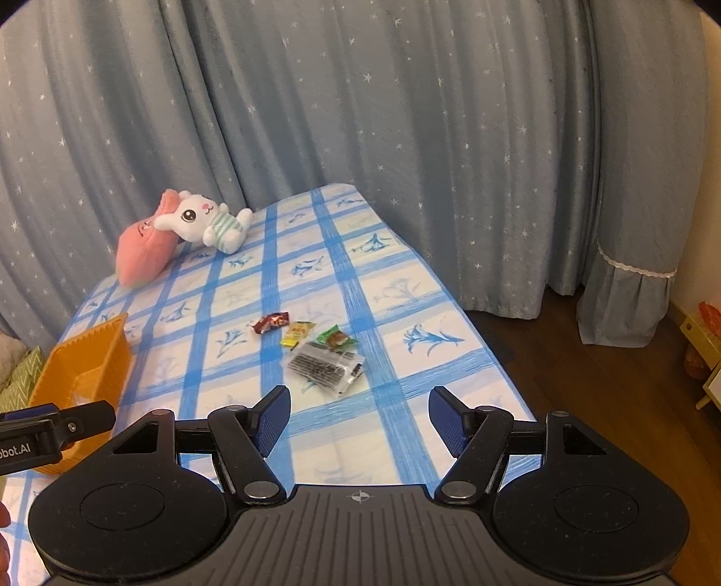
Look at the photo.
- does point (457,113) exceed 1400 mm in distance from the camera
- Nope
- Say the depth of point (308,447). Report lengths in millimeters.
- Close to 292 mm.
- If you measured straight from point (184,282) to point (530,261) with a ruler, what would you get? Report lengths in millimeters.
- approx 1132 mm
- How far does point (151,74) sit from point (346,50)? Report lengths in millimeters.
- 492 mm or so.
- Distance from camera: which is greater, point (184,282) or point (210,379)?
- Point (184,282) is further away.
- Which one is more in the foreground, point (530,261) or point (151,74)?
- Point (151,74) is in front.
